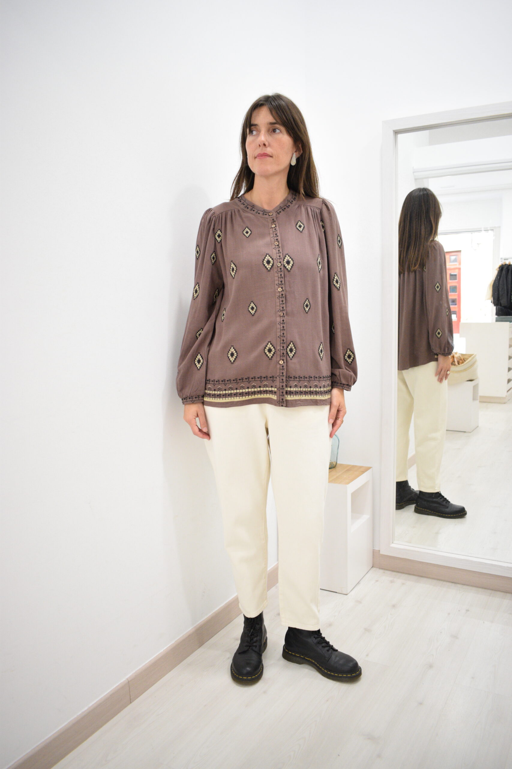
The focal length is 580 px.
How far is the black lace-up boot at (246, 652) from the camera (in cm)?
181.8
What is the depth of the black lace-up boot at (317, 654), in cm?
178.4
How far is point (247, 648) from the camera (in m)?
1.77
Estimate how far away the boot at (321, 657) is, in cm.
178.4
